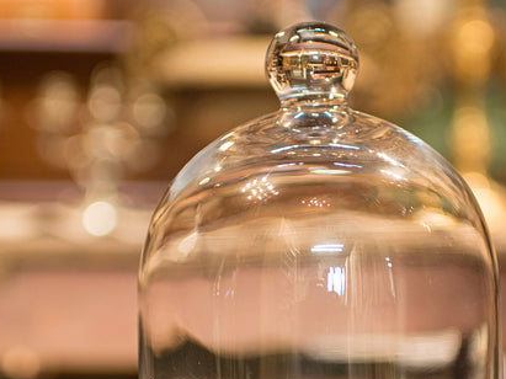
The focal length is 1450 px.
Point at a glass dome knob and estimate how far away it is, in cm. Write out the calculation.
Location: (312, 64)
Edge pixels: (266, 64), (357, 63)
Span in the image = sqrt((357 - 266)^2 + (64 - 63)^2) = 91 px
Real span: about 4.3 cm
Distance from the camera = focal length * real span / span in the image = 1450 * 4.3 / 91 = 68.5 cm
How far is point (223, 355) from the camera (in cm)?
74.4
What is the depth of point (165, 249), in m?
0.73
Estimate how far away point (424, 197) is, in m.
0.71
